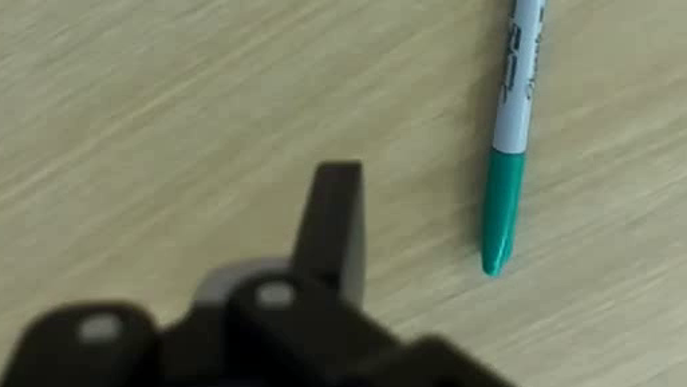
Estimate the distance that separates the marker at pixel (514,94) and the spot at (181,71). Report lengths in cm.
11.4
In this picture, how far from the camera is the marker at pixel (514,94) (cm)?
32.8
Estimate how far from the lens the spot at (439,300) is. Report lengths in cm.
37.8
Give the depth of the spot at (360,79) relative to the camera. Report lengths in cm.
34.1
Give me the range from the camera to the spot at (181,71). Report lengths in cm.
33.9
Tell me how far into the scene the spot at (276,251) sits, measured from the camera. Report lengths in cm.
36.7
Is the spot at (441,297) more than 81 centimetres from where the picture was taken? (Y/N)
N
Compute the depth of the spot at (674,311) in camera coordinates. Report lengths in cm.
38.4
